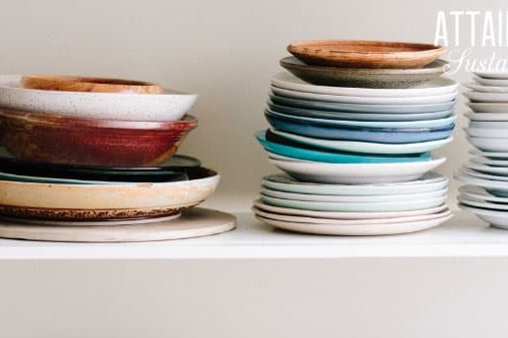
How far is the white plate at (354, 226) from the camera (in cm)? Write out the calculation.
Endpoints: (258, 220), (451, 217)
Actual span ≈ 22.7 cm
Apparent span = √((451 − 258)² + (220 − 217)²) = 193 px
Focal length ≈ 2010 px
Depth = focal length × actual span / apparent span = 2010 × 22.7 / 193 = 236.4 cm
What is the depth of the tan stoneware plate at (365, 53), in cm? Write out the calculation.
Endpoints: (288, 52), (444, 52)
Actual span ≈ 18.2 cm
Apparent span = 444 − 288 = 156 px
Depth = focal length × actual span / apparent span = 2010 × 18.2 / 156 = 234.5 cm
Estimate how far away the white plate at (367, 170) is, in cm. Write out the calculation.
Endpoints: (269, 161), (443, 163)
Actual span ≈ 20.4 cm
Apparent span = √((443 − 269)² + (163 − 161)²) = 174 px
Depth = focal length × actual span / apparent span = 2010 × 20.4 / 174 = 235.7 cm
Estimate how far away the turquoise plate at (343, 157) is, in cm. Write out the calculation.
Endpoints: (255, 135), (430, 158)
Actual span ≈ 20.6 cm
Apparent span = √((430 − 255)² + (158 − 135)²) = 177 px
Depth = focal length × actual span / apparent span = 2010 × 20.6 / 177 = 233.9 cm
